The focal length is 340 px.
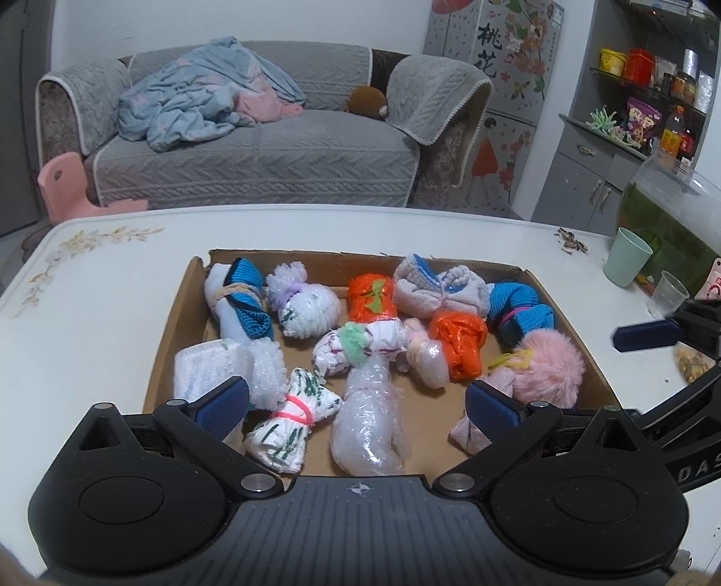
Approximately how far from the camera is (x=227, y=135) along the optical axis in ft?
3.086

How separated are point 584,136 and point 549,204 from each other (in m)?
0.379

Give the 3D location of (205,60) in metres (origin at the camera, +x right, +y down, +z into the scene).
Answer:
(-0.604, -0.962, 0.958)

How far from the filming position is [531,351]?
217 millimetres

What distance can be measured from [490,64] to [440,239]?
3.928 feet

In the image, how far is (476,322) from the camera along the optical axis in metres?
0.252

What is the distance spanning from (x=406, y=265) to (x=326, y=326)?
0.289 feet

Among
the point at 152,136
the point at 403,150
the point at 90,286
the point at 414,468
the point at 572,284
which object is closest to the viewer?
the point at 414,468

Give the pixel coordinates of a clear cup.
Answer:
(667, 293)

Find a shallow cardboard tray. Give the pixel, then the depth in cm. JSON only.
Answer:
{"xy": [176, 316], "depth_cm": 19.5}

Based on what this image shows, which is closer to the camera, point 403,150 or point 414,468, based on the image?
point 414,468

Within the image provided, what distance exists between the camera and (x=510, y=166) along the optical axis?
4.679 ft

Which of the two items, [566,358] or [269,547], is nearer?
[269,547]

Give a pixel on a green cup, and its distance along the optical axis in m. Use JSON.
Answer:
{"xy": [627, 264], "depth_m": 0.414}

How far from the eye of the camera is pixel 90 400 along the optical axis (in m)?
0.184

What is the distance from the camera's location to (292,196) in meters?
1.034

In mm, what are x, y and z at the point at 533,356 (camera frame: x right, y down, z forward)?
(122, 35, 214)

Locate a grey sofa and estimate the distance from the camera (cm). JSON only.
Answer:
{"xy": [271, 153], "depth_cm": 94.2}

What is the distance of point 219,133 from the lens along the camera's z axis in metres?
0.912

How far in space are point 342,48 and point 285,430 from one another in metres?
1.606

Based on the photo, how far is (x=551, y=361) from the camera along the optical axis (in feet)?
0.691

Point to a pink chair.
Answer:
[68,185]

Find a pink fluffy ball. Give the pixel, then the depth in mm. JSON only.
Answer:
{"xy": [548, 368], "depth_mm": 208}
